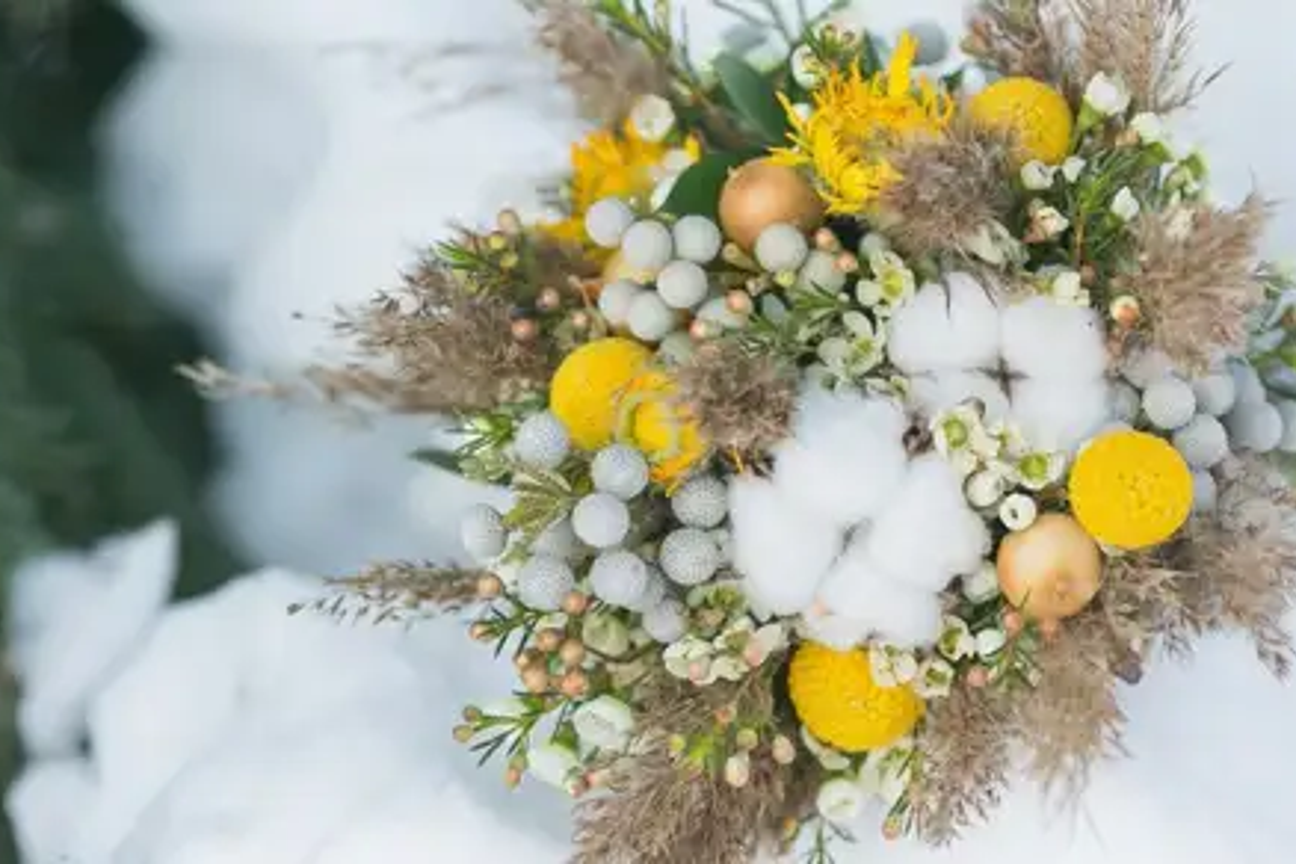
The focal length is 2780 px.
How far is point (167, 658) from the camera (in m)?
0.84
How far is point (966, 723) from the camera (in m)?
0.66
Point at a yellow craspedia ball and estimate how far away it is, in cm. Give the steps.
Location: (847, 699)
Edges: (791, 667), (909, 732)
Size in the image = sqrt((909 - 791)**2 + (732 - 667)**2) = 135 px
Real size ~ 3.3 cm
Depth = focal length * real size / size in the image = 2780 * 3.3 / 135 = 68.0 cm
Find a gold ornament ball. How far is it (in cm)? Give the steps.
Location: (1051, 569)
Edges: (1001, 593), (1096, 542)
Size in the image = sqrt((1096 - 1001)**2 + (593 - 542)**2) = 108 px
Real size ~ 2.5 cm
Depth = focal length * real size / size in the image = 2780 * 2.5 / 108 = 64.4 cm
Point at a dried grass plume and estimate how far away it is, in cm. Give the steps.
Location: (1199, 279)
Edges: (1179, 362), (1214, 208)
Size in the image = sqrt((1214 - 1179)**2 + (362 - 208)**2) = 158 px
Real size ~ 3.6 cm
Depth = focal length * real size / size in the image = 2780 * 3.6 / 158 = 63.3 cm
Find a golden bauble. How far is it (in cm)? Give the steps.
Location: (767, 202)
Edges: (723, 208), (821, 196)
Size in the image = sqrt((821 - 723)**2 + (208 - 196)**2) = 99 px
Real size ~ 2.4 cm
Depth = focal length * real size / size in the image = 2780 * 2.4 / 99 = 67.4 cm
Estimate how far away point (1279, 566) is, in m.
0.64
